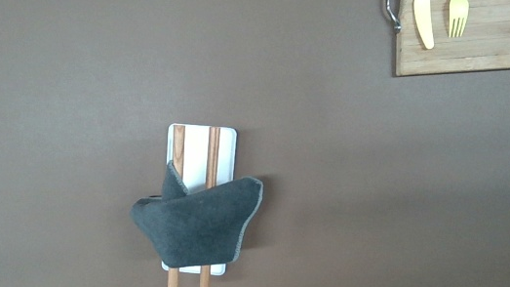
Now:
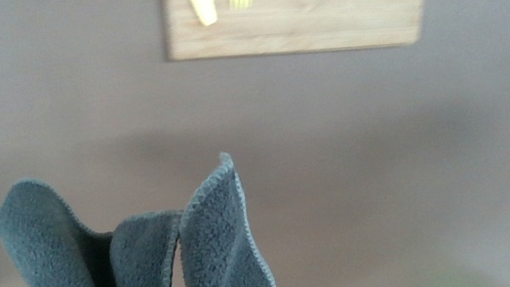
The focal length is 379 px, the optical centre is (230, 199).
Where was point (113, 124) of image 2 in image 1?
[349, 119]
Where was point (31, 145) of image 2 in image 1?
[295, 130]
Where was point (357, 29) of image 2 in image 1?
out of view
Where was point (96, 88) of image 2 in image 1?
[341, 93]
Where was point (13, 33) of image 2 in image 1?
[298, 58]
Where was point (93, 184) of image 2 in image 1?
[329, 161]
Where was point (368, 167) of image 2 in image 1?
out of view
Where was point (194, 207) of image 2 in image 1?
moved
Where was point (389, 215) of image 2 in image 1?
out of view
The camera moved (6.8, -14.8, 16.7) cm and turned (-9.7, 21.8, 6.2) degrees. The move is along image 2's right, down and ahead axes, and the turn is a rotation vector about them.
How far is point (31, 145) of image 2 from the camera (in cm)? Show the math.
Match in image 1: (295, 130)
Lens distortion: small
Corrected for the turn = (295, 130) rotated by (9.7, -21.8, -6.2) degrees = (136, 60)
Disparity in x = 136 − 31 = 105 px
Pixels from centre = 136 − 230 = -94 px
Depth = (focal length × move right − pixels from centre × move ahead) / disparity = (379 × 6.8 − (-94) × 16.7) / 105 = (2577.2 − (-1569.8)) / 105 = 4147 / 105 = 39.5 cm
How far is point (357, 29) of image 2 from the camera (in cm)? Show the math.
Match in image 1: out of view, so can't triangulate
Depth ≈ 46.9 cm
